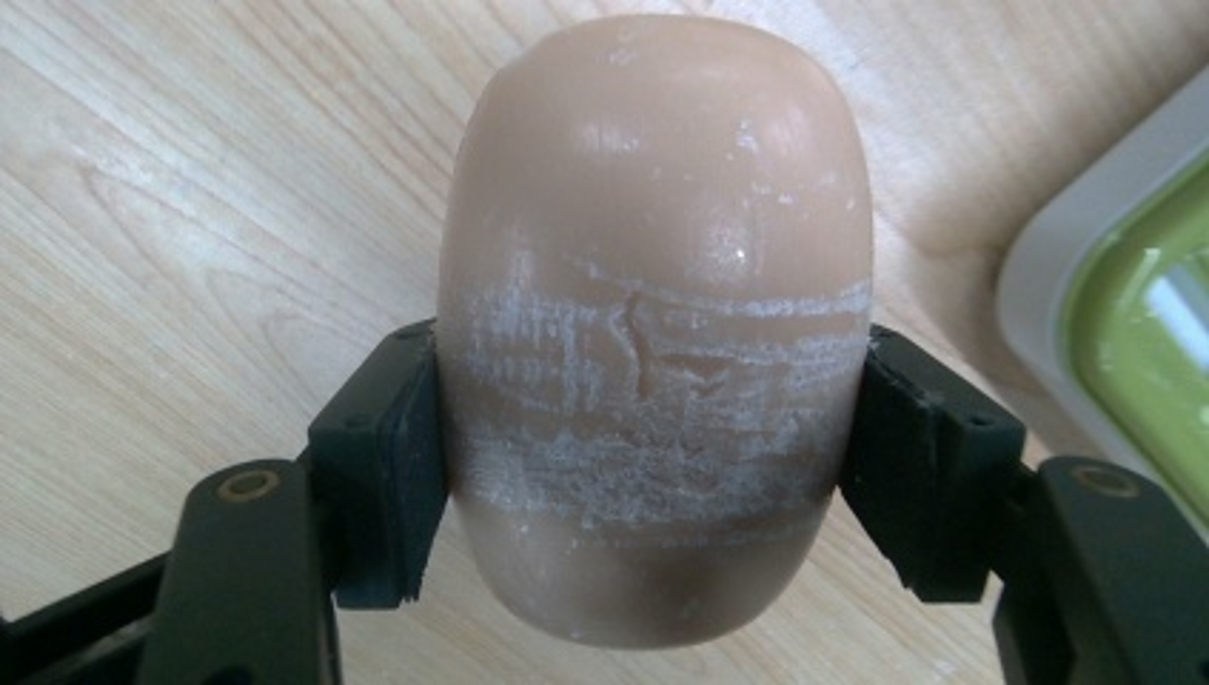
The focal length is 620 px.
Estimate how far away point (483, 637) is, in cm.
17.9
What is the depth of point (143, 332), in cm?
14.5
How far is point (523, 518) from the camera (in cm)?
8.1
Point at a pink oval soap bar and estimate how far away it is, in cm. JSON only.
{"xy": [651, 306], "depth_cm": 7.0}
